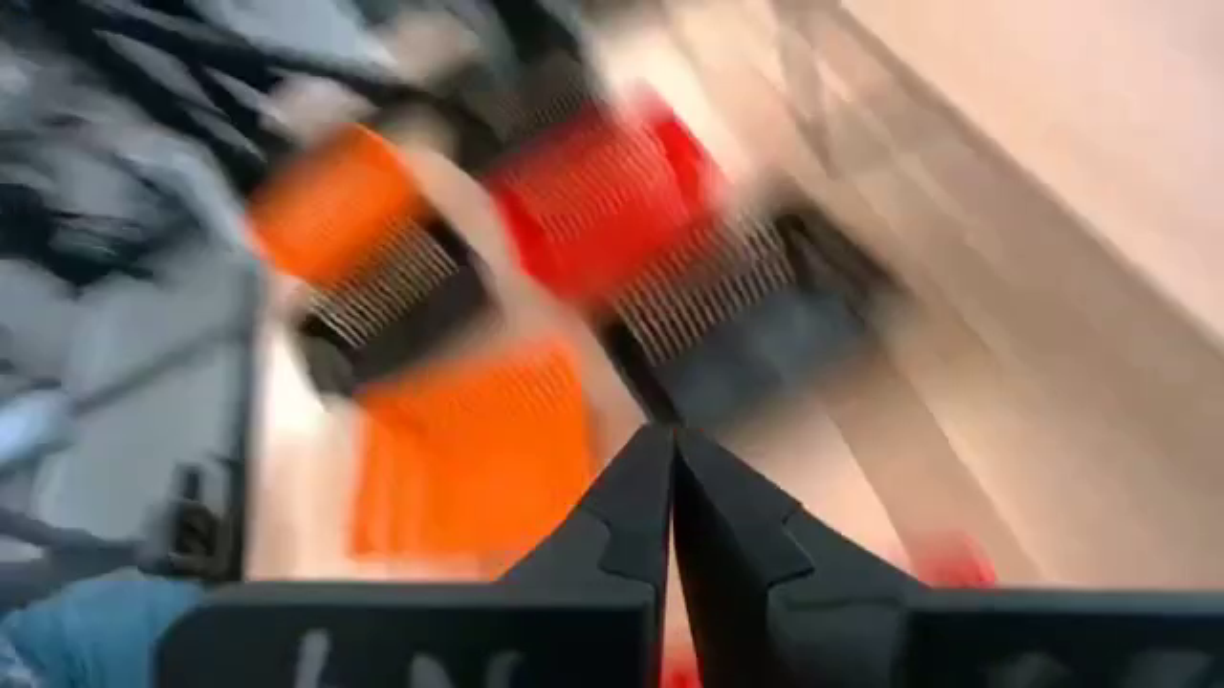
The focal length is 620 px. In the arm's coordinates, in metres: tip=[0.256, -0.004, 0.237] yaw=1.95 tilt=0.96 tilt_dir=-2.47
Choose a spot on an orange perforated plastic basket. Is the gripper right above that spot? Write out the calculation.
Orange perforated plastic basket: at (479, 465)
Going straight down, the gripper lands at: (821, 621)
Offset right in the picture ≈ -0.210 m
Offset up in the picture ≈ 0.107 m
Picture right, in the arm's axes = (cos(yaw), sin(yaw)) = (cos(1.95), sin(1.95)) = (-0.370, 0.929)
Picture up, in the arm's axes = (-sin(yaw), cos(yaw)) = (-0.929, -0.370)
Move = offset right · picture right + offset up · picture up = -0.210 · (-0.370, 0.929) + 0.107 · (-0.929, -0.370) = (-0.022, -0.235) m
Goal = tip + move = (0.256, -0.004) + (-0.022, -0.235) = (0.234, -0.239) m
Distance to move = √((-0.022)² + (-0.235)²) = 0.236 m
Lined up (within 0.02 m)? 0.236 ≥ 0.02, so no
